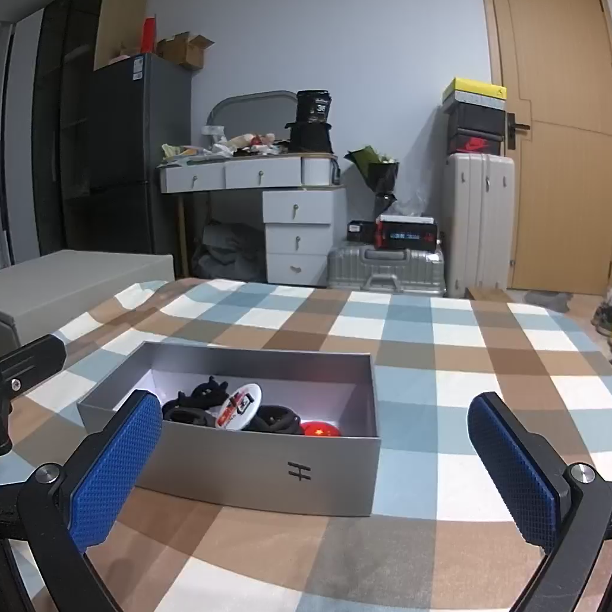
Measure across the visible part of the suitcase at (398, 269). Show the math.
Actual size ≈ 46.3 cm
Edge pixels: (327, 264), (444, 273)
Apparent size = √((444 − 327)² + (273 − 264)²) = 117 px
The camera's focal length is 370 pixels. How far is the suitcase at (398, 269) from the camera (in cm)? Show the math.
Distance from the camera = focal length × actual size / apparent size = 370 × 46.3 / 117 = 146.4 cm
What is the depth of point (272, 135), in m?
1.856
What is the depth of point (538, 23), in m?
1.449
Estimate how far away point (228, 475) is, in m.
0.180
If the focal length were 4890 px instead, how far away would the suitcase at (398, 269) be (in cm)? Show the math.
Distance from the camera = focal length × actual size / apparent size = 4890 × 46.3 / 117 = 1935.1 cm
